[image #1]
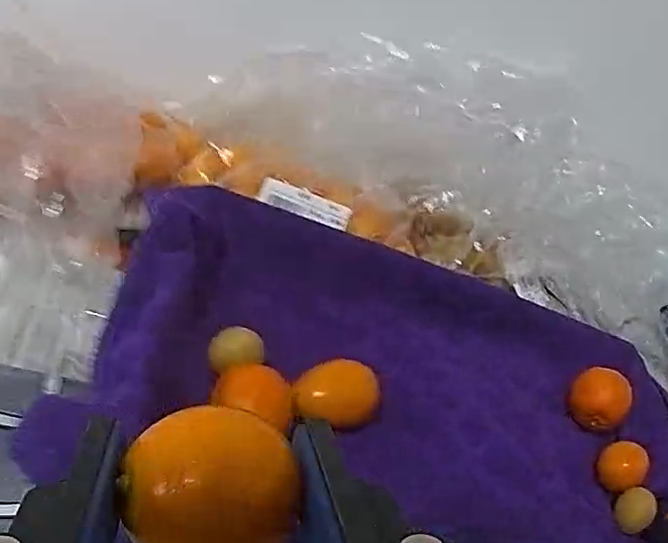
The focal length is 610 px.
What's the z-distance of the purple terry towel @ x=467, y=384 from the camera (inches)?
Relative to the camera, the purple terry towel @ x=467, y=384 sits at a depth of 14 inches.
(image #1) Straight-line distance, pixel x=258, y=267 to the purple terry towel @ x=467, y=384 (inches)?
The vector from pixel x=258, y=267 to the purple terry towel @ x=467, y=384 has a length of 5 inches.
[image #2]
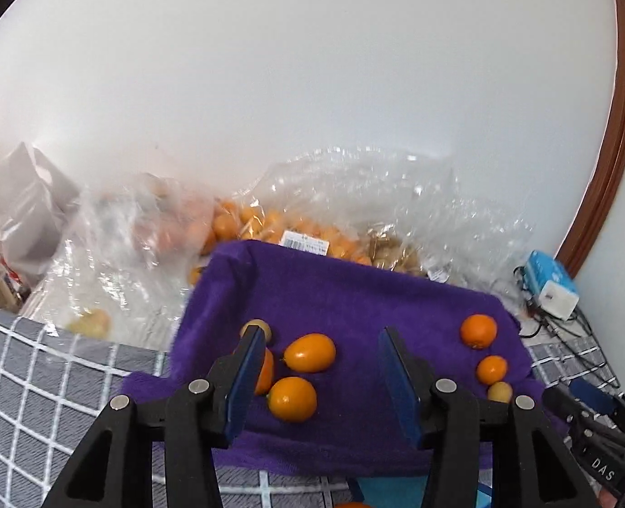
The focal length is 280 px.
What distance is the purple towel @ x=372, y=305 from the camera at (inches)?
The purple towel @ x=372, y=305 sits 12 inches from the camera.
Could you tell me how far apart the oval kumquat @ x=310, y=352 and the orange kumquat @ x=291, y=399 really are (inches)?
distance from the oval kumquat @ x=310, y=352 to the orange kumquat @ x=291, y=399 is roughly 2 inches
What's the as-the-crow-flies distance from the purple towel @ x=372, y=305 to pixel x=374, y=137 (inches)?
From the purple towel @ x=372, y=305 to pixel x=374, y=137 it is 9 inches.
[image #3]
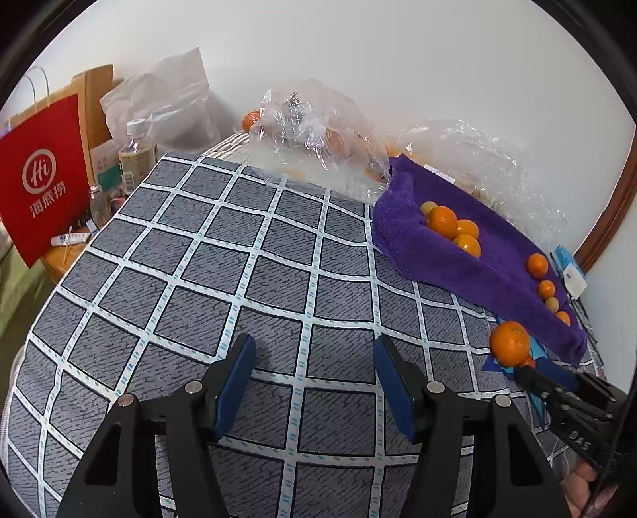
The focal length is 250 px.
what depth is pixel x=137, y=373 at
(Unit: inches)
The distance from the camera to pixel x=137, y=373 comes out to 3 inches.
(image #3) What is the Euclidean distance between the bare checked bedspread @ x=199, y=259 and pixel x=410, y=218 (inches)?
The distance from the bare checked bedspread @ x=199, y=259 to pixel x=410, y=218 is 6 inches.
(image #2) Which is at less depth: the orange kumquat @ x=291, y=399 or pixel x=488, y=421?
Looking at the orange kumquat @ x=291, y=399 and pixel x=488, y=421, what sits nearer the lens is pixel x=488, y=421.
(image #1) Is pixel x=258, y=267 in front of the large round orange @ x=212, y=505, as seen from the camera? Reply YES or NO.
NO
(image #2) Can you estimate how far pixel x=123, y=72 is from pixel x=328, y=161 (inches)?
Straight-line distance, pixel x=328, y=161 to pixel x=123, y=72: 14 inches.
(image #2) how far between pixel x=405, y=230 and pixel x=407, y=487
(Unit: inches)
Pixel x=405, y=230 and pixel x=407, y=487 are 12 inches apart.
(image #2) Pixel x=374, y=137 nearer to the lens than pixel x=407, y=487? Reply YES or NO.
NO
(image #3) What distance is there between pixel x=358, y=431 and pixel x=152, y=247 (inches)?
The actual distance between pixel x=358, y=431 and pixel x=152, y=247 is close to 7 inches.
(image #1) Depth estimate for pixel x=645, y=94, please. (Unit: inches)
From where the picture was taken, pixel x=645, y=94 is about 20 inches away.
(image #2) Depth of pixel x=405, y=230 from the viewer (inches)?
Relative to the camera, pixel x=405, y=230 sits at a depth of 14 inches.
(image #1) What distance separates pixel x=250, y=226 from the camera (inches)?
Pixel x=250, y=226 lies at roughly 14 inches from the camera.
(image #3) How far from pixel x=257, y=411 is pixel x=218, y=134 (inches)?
The distance of pixel x=218, y=134 from pixel x=257, y=411 is about 19 inches.
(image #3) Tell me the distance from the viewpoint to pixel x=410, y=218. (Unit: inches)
Pixel x=410, y=218 lies at roughly 7 inches from the camera.
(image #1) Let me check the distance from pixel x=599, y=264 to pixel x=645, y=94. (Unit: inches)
Going straight from pixel x=599, y=264 to pixel x=645, y=94 covers 7 inches.
